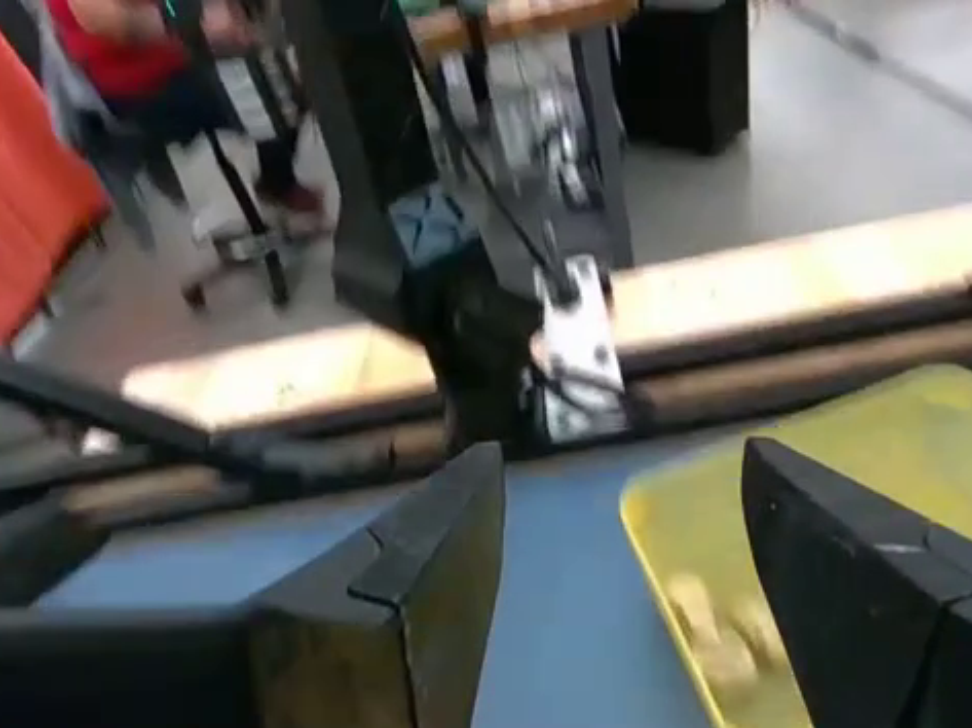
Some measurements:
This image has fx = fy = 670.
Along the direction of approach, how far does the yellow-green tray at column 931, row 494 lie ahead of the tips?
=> 8.1 inches
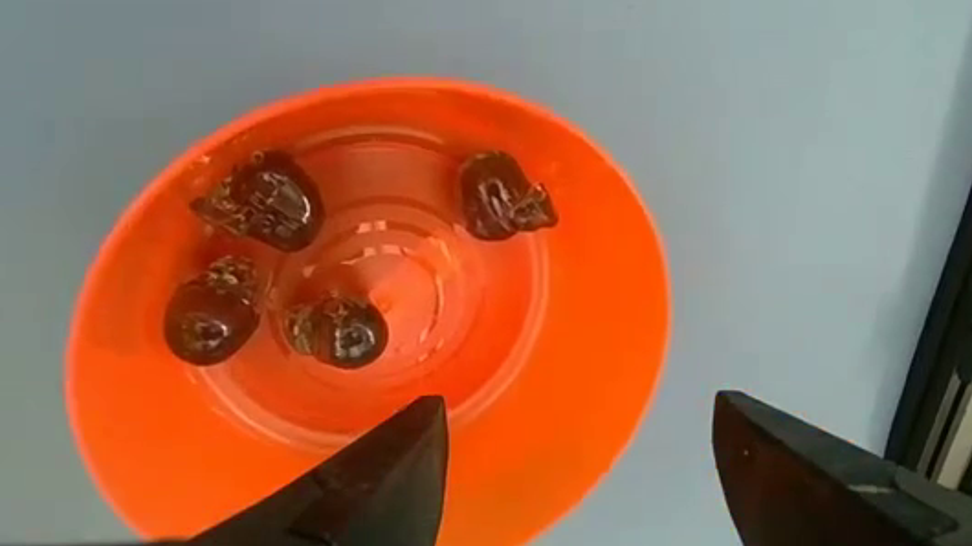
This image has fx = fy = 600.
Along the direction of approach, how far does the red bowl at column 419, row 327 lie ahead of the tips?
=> 2.2 inches
